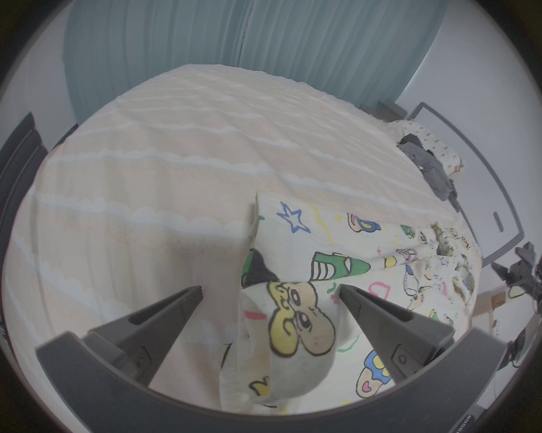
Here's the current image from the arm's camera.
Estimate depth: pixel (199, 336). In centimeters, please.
I'd estimate 6.8 cm.
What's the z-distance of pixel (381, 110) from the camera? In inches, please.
Depth: 46.2 in.
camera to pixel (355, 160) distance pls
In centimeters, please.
Maybe 25.5 cm.
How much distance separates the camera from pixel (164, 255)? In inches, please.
3.5 in, roughly.
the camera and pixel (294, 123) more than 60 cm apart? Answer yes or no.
No.
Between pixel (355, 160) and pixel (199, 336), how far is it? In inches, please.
approx 13.3 in
